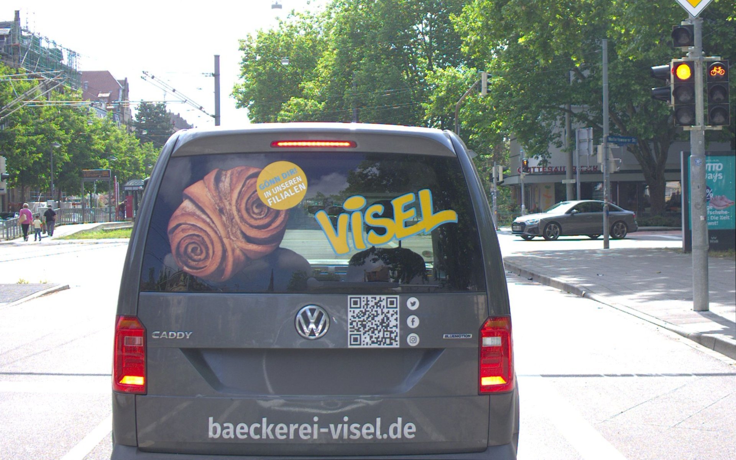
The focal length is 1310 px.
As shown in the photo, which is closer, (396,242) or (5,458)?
(396,242)

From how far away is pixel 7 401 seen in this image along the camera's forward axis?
9821mm

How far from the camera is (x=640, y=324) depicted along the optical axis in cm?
1598

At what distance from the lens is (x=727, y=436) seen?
28.4ft

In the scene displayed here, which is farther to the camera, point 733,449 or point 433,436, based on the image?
point 733,449

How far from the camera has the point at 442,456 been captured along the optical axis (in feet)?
16.3

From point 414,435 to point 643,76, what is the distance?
202 ft

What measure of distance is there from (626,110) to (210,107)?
27137 millimetres

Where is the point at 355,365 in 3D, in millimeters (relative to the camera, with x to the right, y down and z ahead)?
(-39, 530, 5014)

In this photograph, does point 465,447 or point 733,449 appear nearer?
point 465,447

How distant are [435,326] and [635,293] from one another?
606 inches

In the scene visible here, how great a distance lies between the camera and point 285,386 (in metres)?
5.01

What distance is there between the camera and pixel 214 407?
5021 mm

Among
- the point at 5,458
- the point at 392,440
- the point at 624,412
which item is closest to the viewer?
the point at 392,440

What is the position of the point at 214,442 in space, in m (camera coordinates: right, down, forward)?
(-0.58, 0.82, 5.01)

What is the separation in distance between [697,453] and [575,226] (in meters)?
38.4

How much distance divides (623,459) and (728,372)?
426cm

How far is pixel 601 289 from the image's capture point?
20.6m

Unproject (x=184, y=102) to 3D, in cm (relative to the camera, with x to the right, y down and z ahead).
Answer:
(-803, -541, 5821)

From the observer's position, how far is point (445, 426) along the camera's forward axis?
5027 millimetres

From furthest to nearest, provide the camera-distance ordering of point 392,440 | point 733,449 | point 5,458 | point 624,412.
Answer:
point 624,412 > point 733,449 > point 5,458 > point 392,440

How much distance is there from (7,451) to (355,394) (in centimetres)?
362

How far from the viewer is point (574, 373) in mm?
11674
